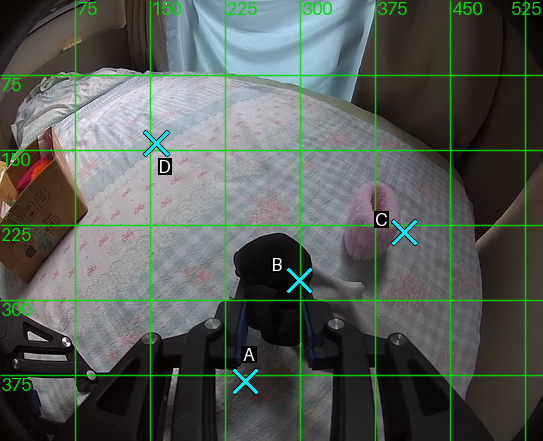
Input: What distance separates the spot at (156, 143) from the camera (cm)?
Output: 30.0
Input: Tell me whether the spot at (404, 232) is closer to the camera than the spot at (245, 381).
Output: No
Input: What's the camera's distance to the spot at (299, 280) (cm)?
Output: 10.3
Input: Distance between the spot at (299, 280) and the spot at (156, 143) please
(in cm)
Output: 34.3
